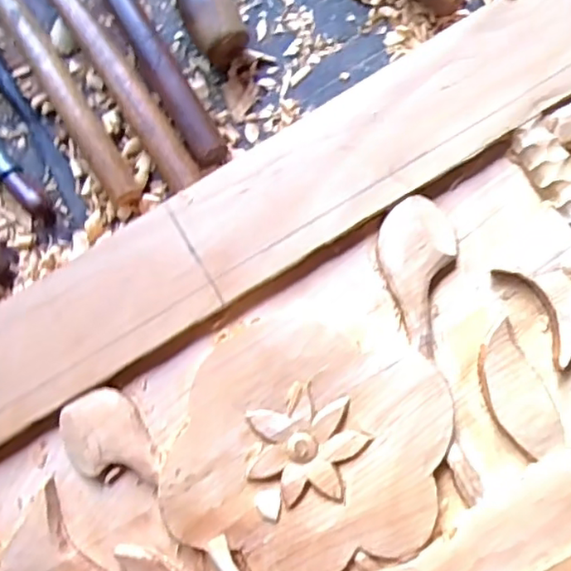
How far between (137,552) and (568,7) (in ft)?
0.930

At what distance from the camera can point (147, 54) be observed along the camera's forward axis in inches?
11.93

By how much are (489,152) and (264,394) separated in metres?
0.136

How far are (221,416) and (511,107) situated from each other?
0.172 metres

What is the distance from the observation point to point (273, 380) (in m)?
0.250

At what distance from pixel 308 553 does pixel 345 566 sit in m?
0.015

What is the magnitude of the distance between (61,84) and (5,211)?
74mm

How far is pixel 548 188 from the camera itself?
0.243 metres

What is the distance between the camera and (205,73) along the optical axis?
12.51 inches

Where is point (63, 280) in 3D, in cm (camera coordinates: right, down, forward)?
(-9.3, -0.2, 26.0)

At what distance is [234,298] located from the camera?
10.04 inches

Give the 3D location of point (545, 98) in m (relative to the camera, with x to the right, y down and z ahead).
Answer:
(0.106, -0.076, 0.243)

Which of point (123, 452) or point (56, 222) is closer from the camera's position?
point (123, 452)

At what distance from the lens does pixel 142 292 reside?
0.829 ft

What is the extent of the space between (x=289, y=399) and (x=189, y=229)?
0.081 m

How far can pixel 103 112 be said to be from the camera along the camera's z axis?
0.319 meters

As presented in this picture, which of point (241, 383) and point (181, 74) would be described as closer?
point (241, 383)

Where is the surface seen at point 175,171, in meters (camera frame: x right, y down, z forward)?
(-0.054, -0.056, 0.297)

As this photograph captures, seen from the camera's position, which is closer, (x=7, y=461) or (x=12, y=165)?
(x=7, y=461)

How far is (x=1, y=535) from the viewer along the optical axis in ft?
0.871

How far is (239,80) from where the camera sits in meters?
0.313
